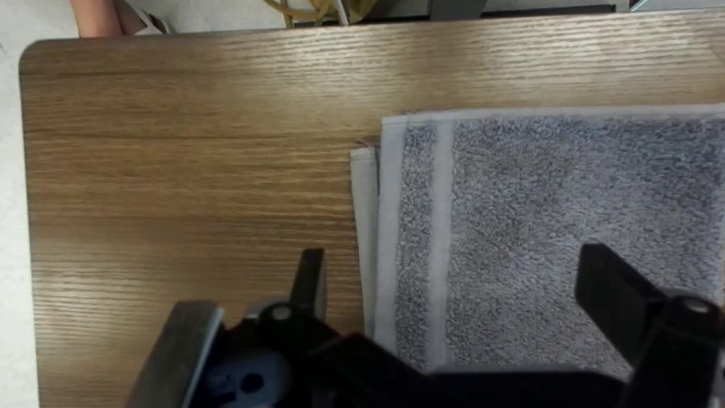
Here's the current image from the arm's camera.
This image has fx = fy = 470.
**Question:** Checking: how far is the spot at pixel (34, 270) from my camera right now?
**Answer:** 30.9 centimeters

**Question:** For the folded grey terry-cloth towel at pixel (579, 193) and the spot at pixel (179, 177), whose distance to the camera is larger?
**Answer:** the spot at pixel (179, 177)

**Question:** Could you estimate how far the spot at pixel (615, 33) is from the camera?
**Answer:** 25.7 centimeters

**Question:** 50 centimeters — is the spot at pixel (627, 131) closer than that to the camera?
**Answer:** yes

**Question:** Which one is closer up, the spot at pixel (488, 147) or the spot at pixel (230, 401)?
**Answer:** the spot at pixel (230, 401)

